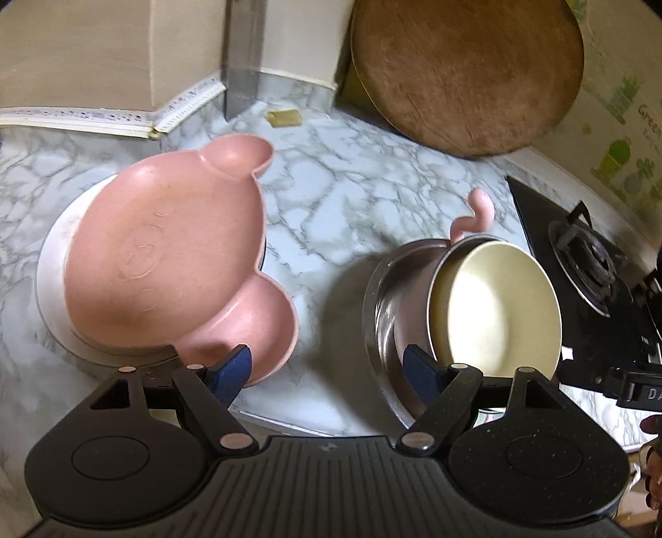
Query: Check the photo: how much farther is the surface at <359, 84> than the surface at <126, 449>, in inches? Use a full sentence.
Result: Taking the surface at <126, 449> as the reference, the surface at <359, 84> is farther away by 17.1 inches.
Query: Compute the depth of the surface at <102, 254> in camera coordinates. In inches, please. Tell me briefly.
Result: The depth at the surface at <102, 254> is 8.0 inches.
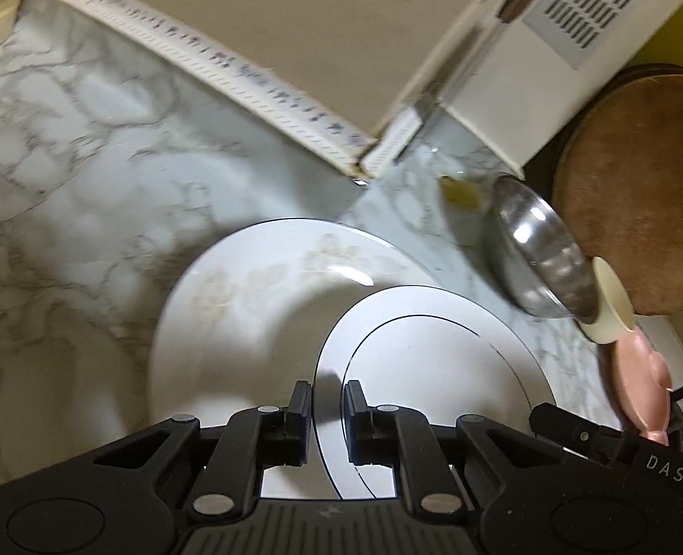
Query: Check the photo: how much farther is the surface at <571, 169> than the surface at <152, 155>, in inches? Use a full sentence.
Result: Taking the surface at <152, 155> as the reference, the surface at <571, 169> is farther away by 6.1 inches.
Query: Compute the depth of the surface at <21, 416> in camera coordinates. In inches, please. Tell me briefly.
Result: The depth at the surface at <21, 416> is 4.9 inches.
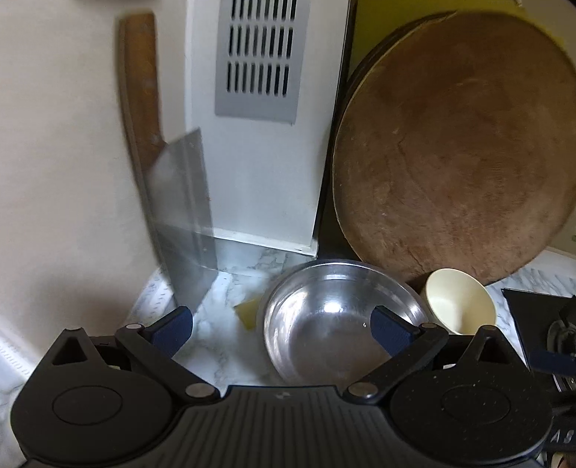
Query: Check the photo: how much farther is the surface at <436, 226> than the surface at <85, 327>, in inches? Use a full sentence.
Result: Taking the surface at <85, 327> as the reference, the surface at <436, 226> is farther away by 5.4 inches.
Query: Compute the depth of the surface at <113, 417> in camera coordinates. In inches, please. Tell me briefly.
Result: The depth at the surface at <113, 417> is 1.6 inches.
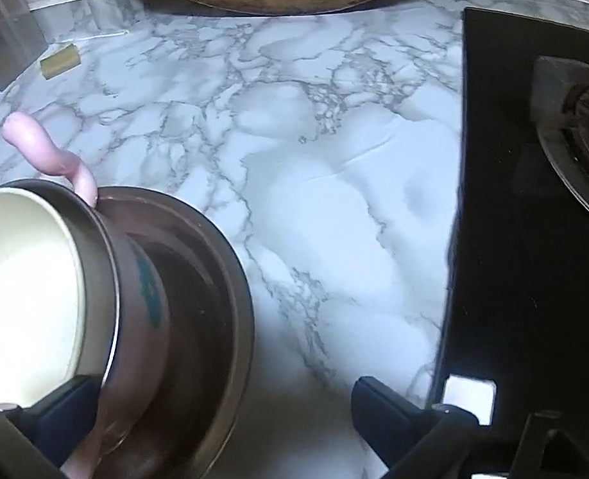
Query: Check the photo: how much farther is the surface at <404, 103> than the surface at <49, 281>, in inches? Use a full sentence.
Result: Taking the surface at <49, 281> as the reference, the surface at <404, 103> is farther away by 7.0 inches.
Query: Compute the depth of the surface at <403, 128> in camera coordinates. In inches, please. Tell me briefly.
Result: The depth at the surface at <403, 128> is 12.9 inches.
